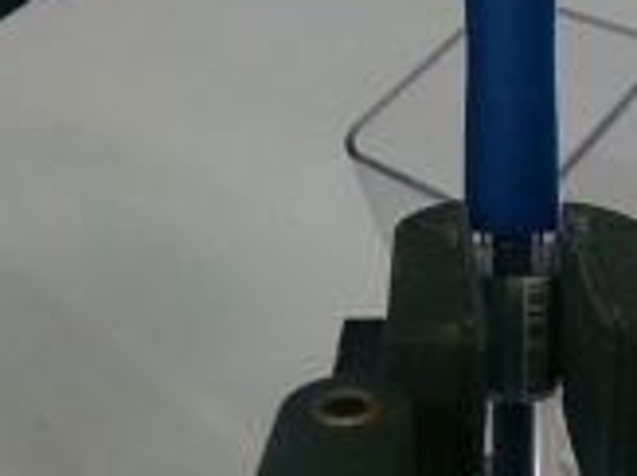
Depth estimate for the point at <435, 33>, please.
364 millimetres.
the point at <236, 435> or the blue pen seen at <509, 111> nearer to camera
The blue pen seen at <509, 111>.
Tell me the distance from the camera to the point at <17, 325>.
322 millimetres.
How far from the camera would you say the point at <580, 306> is?
77 millimetres.
In this picture, how far from the camera is the point at <338, 87>?
359 millimetres.
Please report the distance between the lens and the point at <486, 169>.
84 millimetres.
Is it more than 100 millimetres from the camera to the point at <48, 438>?
Yes.
Measure the straight-line distance from the blue pen seen at <509, 111> to the point at <338, 87>.
281 millimetres.
